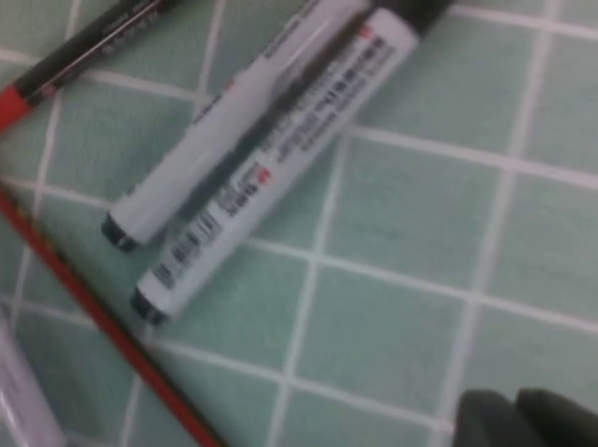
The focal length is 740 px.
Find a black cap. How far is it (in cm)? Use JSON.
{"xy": [114, 233], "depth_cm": 23.3}
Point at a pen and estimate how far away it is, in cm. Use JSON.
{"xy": [91, 46], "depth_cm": 23.7}
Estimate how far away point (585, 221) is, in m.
0.225
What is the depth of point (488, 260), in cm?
23.1
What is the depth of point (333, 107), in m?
0.224
